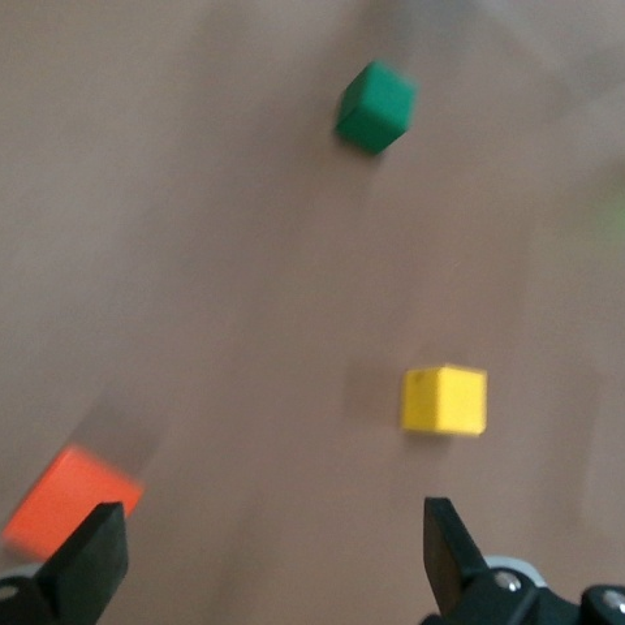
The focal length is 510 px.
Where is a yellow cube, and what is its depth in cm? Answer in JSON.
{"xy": [444, 397], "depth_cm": 40.4}
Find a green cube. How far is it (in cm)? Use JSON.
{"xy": [378, 103], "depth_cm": 43.1}
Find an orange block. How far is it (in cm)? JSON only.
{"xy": [80, 481], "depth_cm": 27.8}
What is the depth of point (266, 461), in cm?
37.6
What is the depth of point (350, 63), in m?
0.488
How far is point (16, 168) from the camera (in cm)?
33.2
